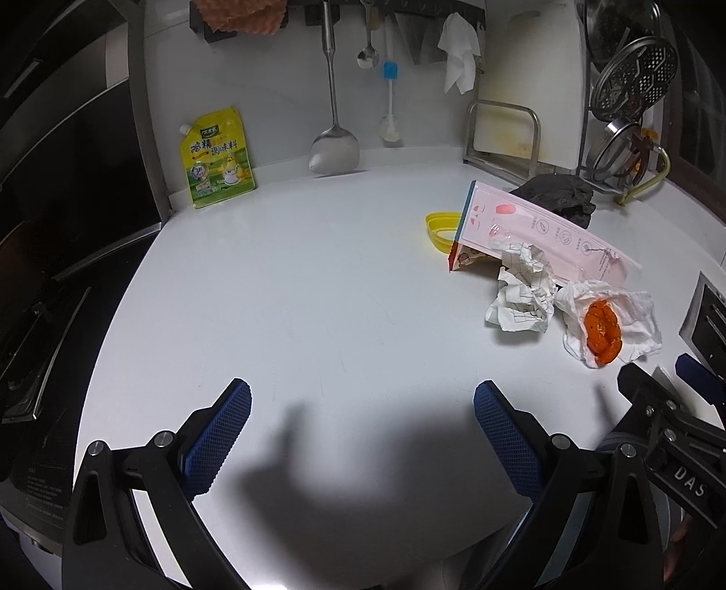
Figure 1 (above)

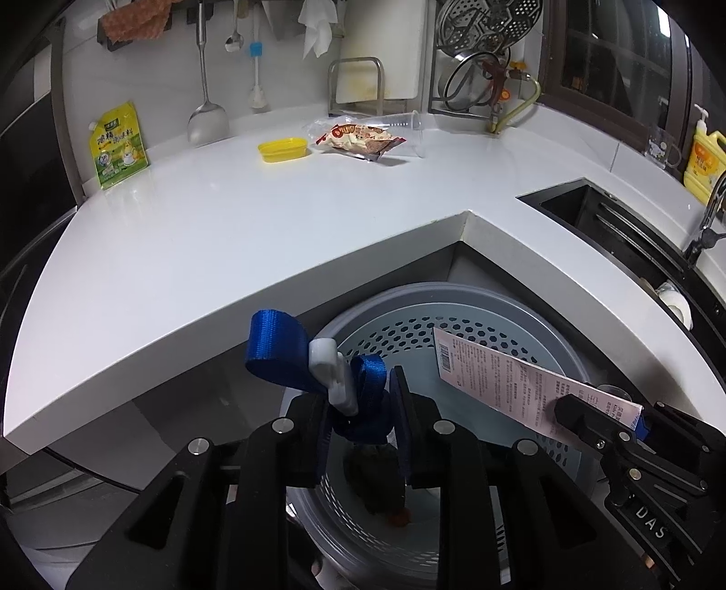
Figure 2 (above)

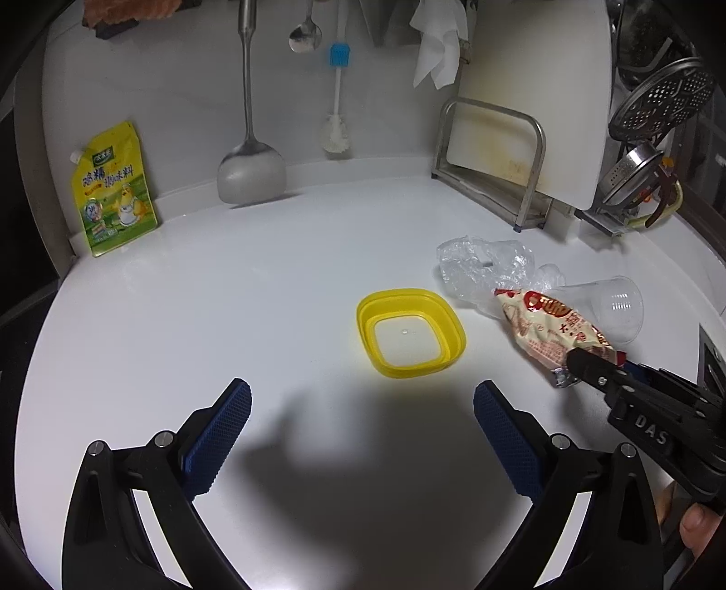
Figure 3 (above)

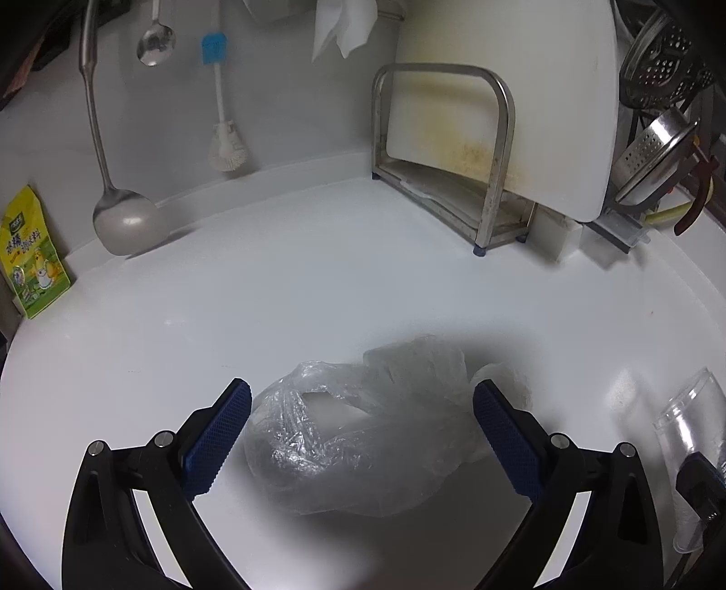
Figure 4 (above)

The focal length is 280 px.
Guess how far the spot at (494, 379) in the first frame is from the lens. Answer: 6.2 inches
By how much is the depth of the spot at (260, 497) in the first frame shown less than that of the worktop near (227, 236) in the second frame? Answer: 3.6 inches
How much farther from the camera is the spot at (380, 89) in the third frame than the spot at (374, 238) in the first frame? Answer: 1.9 inches
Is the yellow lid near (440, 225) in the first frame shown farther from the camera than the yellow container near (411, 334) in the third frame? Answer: yes
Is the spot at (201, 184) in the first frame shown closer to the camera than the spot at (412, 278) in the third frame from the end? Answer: no
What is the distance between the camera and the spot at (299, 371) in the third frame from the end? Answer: 2.9 inches
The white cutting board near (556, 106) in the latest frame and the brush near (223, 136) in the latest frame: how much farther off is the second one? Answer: 5.2 inches
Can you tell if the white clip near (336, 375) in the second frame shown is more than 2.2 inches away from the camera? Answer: yes
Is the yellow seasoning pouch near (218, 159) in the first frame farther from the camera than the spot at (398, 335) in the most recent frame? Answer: yes
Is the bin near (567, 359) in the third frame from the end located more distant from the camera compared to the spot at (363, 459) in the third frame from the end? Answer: no
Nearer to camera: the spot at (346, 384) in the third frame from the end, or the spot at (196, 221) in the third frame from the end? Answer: the spot at (346, 384) in the third frame from the end
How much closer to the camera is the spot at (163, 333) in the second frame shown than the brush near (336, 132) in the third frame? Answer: 9.2 inches
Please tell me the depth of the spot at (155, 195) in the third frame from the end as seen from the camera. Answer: 11.2 inches
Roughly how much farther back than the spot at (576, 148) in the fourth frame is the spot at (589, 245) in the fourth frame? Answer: 5.1 inches
